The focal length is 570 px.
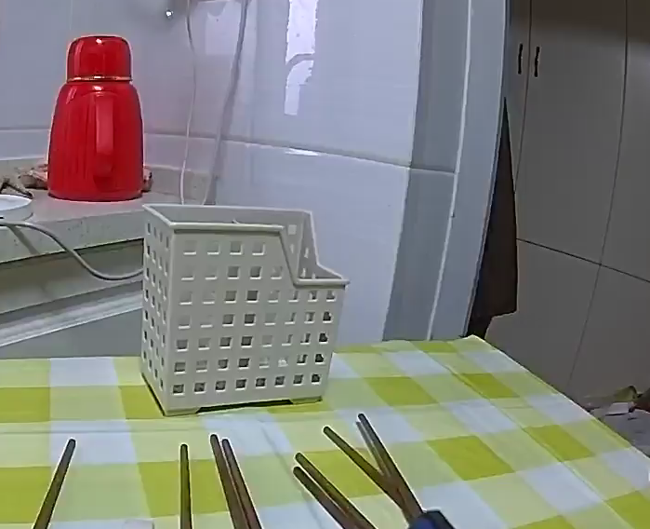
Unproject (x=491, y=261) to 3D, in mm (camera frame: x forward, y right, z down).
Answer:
(926, 278, -13)

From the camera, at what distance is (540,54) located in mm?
2189

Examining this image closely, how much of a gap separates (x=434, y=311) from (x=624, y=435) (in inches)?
40.58

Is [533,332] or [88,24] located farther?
[533,332]

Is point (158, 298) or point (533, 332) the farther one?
point (533, 332)

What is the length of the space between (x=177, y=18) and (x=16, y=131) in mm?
359

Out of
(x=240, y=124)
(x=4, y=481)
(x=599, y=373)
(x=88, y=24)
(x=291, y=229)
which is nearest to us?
(x=4, y=481)

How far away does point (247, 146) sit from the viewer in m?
0.795

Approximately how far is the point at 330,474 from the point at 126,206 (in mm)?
498

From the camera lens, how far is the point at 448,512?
0.349 metres

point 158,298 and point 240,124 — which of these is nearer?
point 158,298

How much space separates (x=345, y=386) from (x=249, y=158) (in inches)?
15.66

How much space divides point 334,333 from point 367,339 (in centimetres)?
28.8

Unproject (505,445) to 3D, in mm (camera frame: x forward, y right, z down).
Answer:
(454, 159, 143)

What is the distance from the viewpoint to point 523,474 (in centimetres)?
41.3

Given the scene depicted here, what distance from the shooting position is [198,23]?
804 millimetres

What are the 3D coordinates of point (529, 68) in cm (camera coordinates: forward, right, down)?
(222.5, 89.6, -82.9)

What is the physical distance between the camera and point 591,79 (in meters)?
2.101

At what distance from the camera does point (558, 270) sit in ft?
7.503

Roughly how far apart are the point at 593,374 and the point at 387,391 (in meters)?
2.069

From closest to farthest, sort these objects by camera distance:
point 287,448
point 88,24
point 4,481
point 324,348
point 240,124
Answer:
point 4,481 → point 287,448 → point 324,348 → point 240,124 → point 88,24

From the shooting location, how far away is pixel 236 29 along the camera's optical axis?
0.772 m

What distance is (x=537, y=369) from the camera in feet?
7.750
